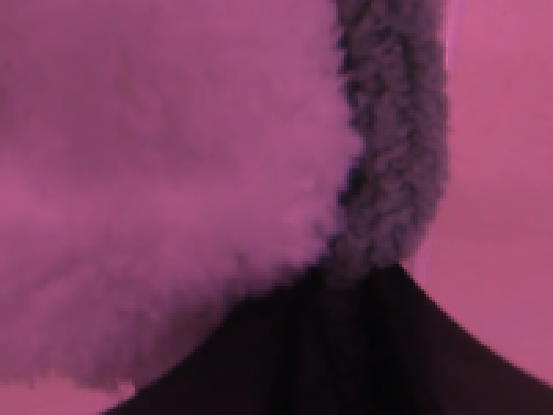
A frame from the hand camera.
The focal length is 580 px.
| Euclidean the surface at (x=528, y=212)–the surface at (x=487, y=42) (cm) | 9 |
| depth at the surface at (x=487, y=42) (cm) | 27 |
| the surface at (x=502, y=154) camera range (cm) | 29 |
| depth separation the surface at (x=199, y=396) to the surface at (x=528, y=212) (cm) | 23 |
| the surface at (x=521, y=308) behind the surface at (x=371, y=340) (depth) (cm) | 21 |
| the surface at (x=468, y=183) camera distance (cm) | 29 |
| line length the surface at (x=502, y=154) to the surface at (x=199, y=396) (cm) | 25 |
